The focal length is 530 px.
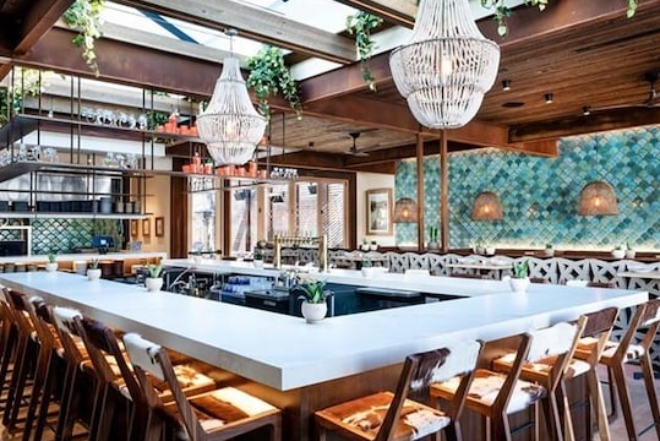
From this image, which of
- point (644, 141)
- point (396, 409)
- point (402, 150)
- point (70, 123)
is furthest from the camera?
point (402, 150)

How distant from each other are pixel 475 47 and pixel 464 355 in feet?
5.62

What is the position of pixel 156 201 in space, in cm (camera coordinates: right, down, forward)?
(-381, -42, 1156)

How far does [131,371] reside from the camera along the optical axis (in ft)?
7.22

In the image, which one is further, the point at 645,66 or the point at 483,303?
the point at 645,66

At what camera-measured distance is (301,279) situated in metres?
3.05

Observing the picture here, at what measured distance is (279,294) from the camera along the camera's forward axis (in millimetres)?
3962

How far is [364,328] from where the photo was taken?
2243mm

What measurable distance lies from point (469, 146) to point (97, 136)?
617 cm

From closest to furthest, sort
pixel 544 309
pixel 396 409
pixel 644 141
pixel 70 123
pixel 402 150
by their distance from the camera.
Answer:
pixel 396 409, pixel 544 309, pixel 70 123, pixel 644 141, pixel 402 150

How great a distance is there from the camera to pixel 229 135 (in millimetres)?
4326

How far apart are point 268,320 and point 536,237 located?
762 centimetres

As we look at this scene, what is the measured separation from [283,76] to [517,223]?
5.61 m

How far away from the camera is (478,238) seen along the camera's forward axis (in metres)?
9.87

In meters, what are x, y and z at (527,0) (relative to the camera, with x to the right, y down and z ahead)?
(1.34, -1.50, 3.62)

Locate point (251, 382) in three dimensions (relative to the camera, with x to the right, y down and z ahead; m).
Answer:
(-0.33, 0.68, 2.21)

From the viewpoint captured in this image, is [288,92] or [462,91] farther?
[288,92]

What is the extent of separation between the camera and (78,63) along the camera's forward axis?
13.8 feet

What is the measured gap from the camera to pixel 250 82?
5.23m

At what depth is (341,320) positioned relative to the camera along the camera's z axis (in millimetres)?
2463

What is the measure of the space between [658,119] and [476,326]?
636 cm

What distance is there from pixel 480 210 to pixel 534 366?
6.61 meters

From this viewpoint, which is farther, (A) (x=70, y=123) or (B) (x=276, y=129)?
(B) (x=276, y=129)
